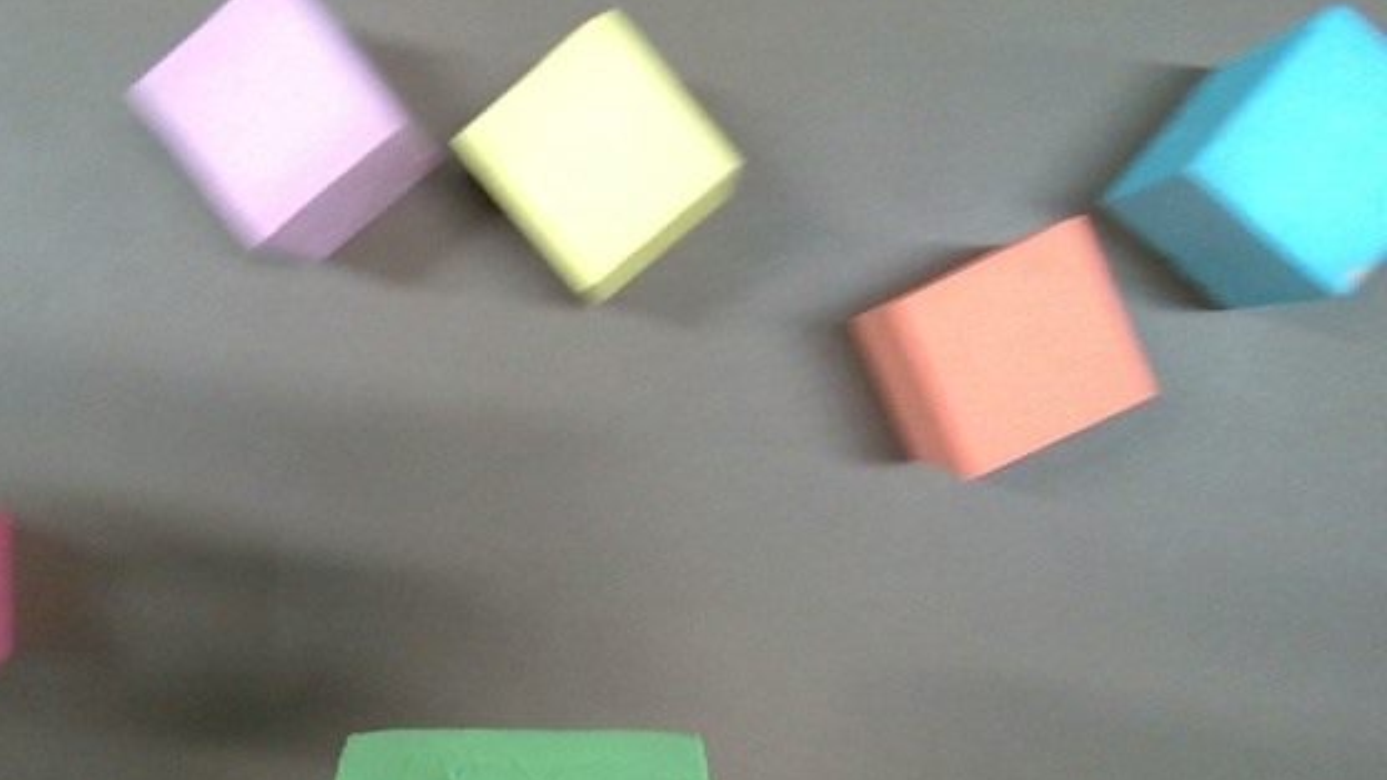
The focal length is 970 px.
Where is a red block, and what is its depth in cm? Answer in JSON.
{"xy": [1005, 356], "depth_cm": 29.3}
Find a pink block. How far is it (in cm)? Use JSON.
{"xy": [268, 106], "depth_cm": 29.8}
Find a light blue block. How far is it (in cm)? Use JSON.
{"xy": [1263, 186], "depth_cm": 28.6}
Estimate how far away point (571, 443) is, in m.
0.367
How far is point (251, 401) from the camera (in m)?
0.373
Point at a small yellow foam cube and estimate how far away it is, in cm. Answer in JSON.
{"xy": [601, 156], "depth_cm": 29.5}
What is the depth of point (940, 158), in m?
0.344
